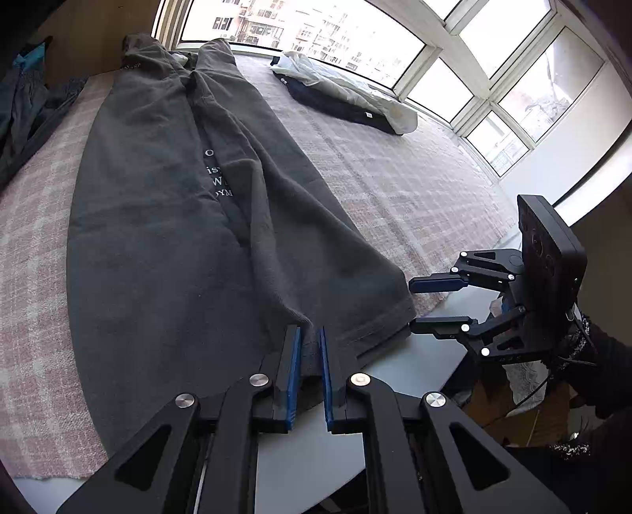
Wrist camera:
[INFO] estimated depth of point (456, 355): 24.5 cm
[INFO] front-most of the dark grey garment at (178, 237), point (359, 210): The dark grey garment at (178, 237)
[INFO] pink checked blanket visible: YES
